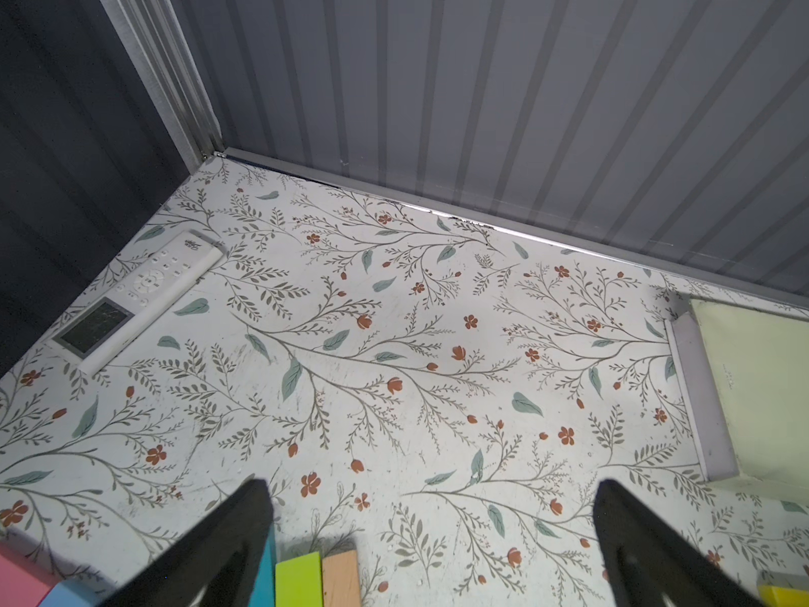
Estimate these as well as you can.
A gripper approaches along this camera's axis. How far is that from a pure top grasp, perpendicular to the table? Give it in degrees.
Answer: About 33 degrees
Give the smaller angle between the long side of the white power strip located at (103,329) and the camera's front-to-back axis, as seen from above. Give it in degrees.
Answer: About 25 degrees
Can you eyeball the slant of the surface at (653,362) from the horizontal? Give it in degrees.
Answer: About 0 degrees
